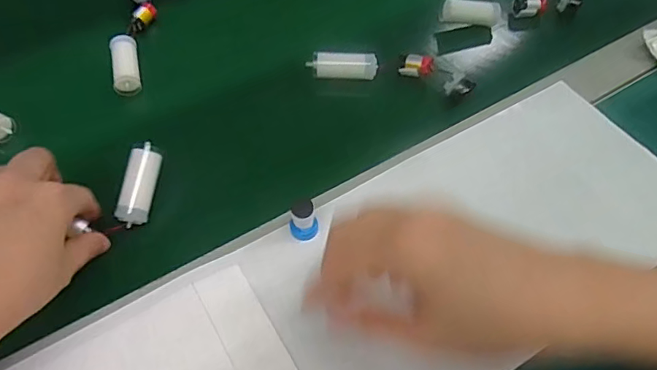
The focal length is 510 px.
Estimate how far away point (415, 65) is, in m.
0.409
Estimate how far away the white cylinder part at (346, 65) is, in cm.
42.0
